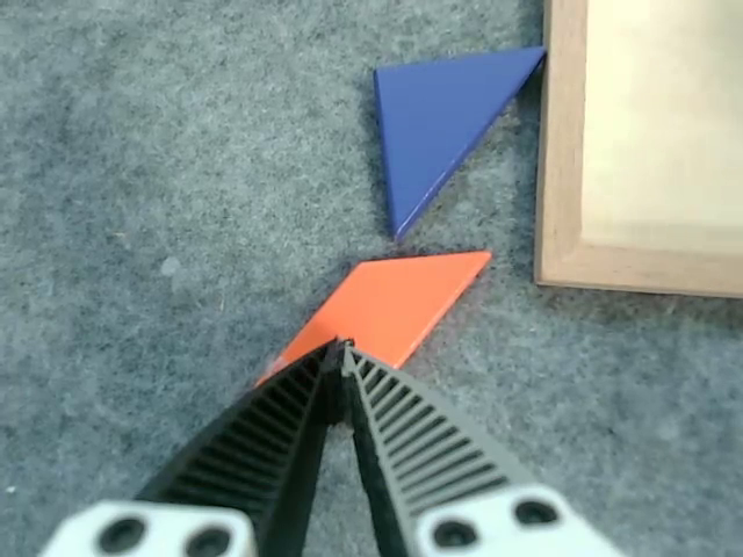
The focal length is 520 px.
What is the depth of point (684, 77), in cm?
14.0
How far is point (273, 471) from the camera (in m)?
0.088
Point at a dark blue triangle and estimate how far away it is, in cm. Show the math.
Pixel: (435, 116)
Endpoints: (377, 69), (474, 146)
Apparent size = sqrt((474 - 377)^2 + (146 - 69)^2) = 124 px
Physical size: about 3.4 cm
Depth = focal length * physical size / apparent size = 520 * 3.4 / 124 = 14.3 cm
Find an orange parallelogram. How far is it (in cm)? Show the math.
Pixel: (389, 306)
Endpoints: (339, 286), (413, 350)
Apparent size = sqrt((413 - 339)^2 + (350 - 286)^2) = 98 px
Physical size: about 2.5 cm
Depth = focal length * physical size / apparent size = 520 * 2.5 / 98 = 13.3 cm
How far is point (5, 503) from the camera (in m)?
0.142
